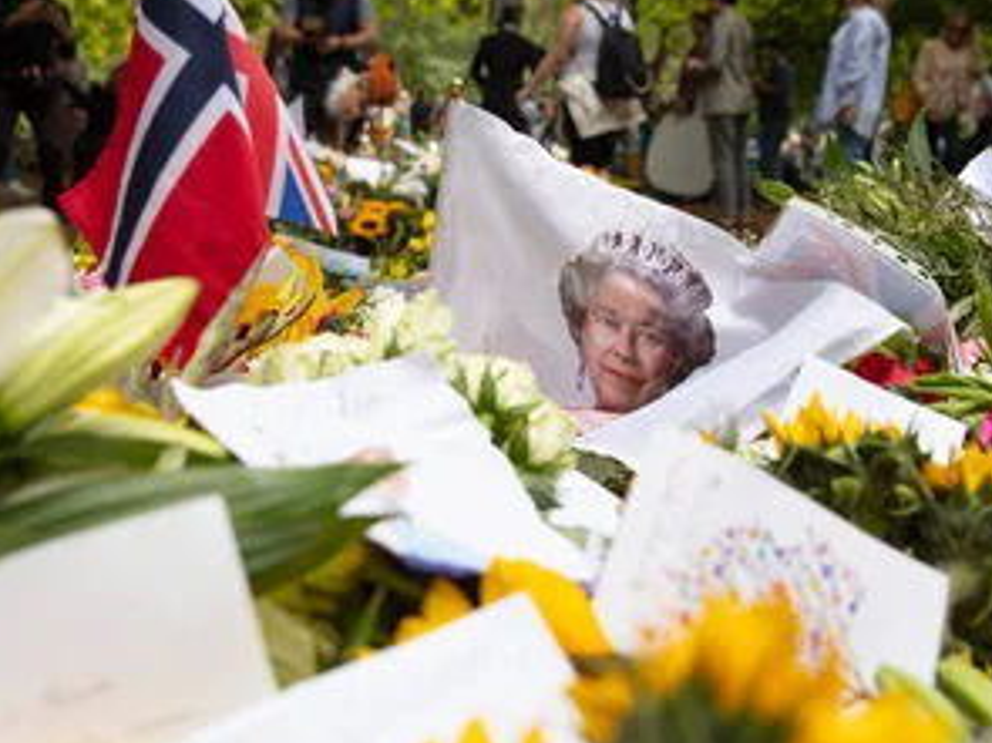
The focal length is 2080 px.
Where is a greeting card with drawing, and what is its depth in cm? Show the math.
Location: (765, 559)
Edge pixels: (623, 519), (943, 623)
Size in pixels = sqrt((943 - 623)**2 + (623 - 519)**2) = 336 px
Physical size ~ 13.6 cm
Depth = focal length * physical size / size in pixels = 2080 * 13.6 / 336 = 84.2 cm
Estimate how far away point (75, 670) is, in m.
0.727
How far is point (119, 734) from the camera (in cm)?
73.4
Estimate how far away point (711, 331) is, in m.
1.400
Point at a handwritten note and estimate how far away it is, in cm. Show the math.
Location: (411, 432)
Edge pixels: (176, 384), (586, 559)
Size in pixels = sqrt((586 - 176)**2 + (559 - 384)**2) = 446 px
Physical size ~ 20.3 cm
Depth = focal length * physical size / size in pixels = 2080 * 20.3 / 446 = 94.7 cm
